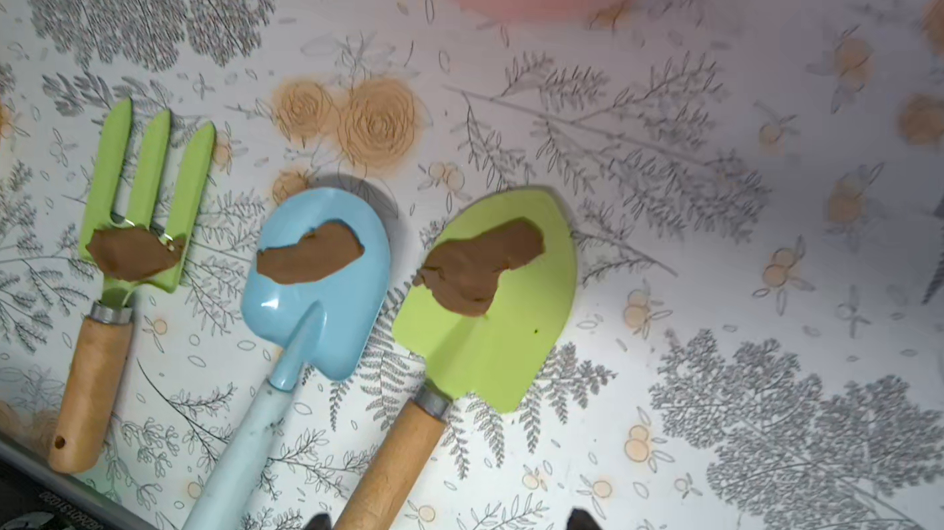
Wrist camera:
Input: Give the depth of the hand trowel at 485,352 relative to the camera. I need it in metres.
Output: Around 0.212 m.
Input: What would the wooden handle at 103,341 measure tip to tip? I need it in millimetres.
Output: Around 77 mm.
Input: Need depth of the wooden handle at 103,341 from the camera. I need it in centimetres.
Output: Around 23.7 cm.
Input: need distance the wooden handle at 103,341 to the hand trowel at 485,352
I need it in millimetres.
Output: Around 202 mm.
